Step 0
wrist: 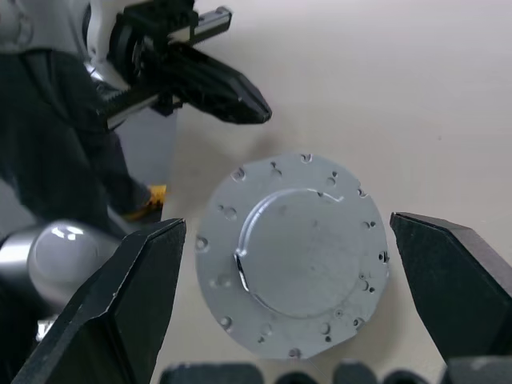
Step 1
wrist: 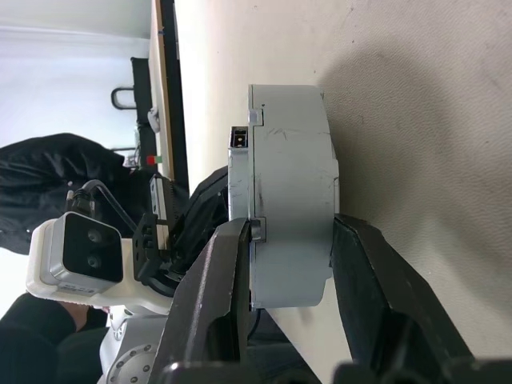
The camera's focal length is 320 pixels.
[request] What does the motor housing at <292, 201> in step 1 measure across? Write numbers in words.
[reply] Thirty-four millimetres.
